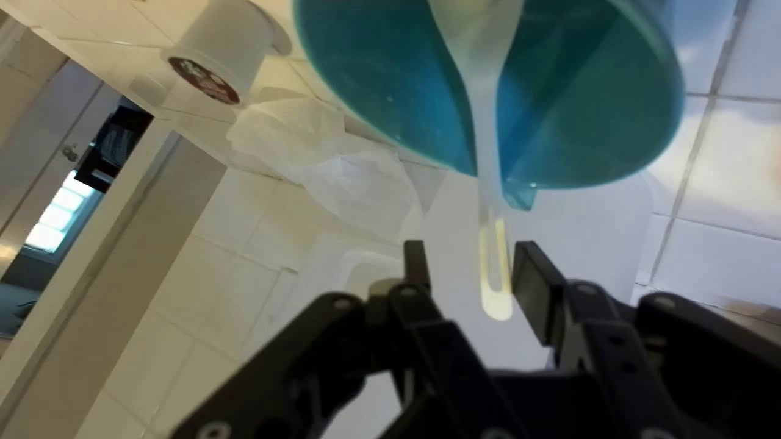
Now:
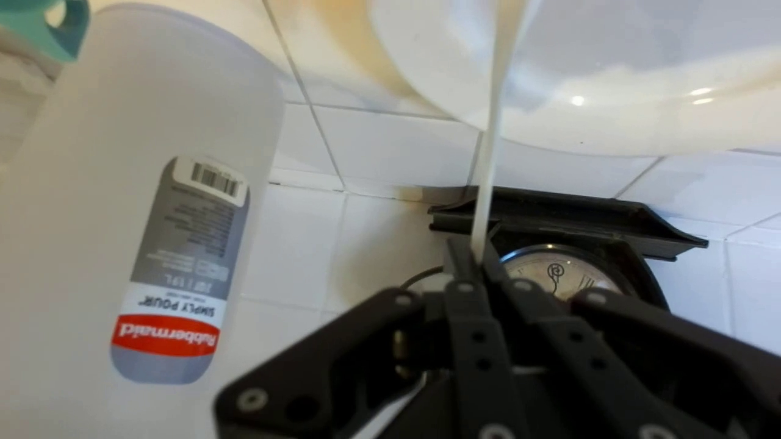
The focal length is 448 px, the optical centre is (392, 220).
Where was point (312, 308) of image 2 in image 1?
hidden
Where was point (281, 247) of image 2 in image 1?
hidden
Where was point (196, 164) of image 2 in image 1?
hidden
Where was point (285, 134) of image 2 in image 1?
hidden
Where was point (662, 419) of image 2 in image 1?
on the gripper
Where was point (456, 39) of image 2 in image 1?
out of view
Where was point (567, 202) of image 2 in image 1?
out of view
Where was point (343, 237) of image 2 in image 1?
hidden
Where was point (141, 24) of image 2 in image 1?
hidden
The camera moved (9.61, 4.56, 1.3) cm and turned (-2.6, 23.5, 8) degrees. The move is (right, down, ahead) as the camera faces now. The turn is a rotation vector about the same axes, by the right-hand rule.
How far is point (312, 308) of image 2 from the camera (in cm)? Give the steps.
In image 1: hidden, so can't triangulate
Depth ≈ 40.2 cm
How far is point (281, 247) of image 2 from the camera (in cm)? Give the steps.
In image 1: hidden, so can't triangulate
Depth ≈ 42.0 cm
